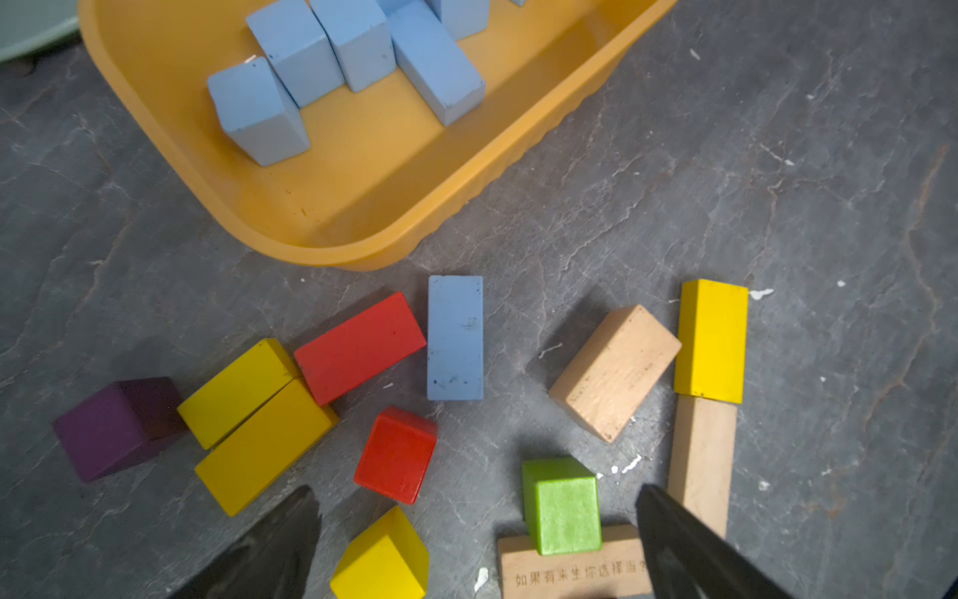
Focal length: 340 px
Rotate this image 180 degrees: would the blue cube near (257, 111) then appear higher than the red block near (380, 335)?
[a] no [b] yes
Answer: [a]
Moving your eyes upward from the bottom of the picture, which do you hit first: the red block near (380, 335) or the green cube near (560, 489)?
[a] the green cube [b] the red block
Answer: [a]
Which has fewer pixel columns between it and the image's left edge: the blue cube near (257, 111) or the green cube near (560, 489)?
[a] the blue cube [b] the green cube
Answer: [a]
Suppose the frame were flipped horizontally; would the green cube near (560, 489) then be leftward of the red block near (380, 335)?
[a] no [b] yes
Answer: [b]
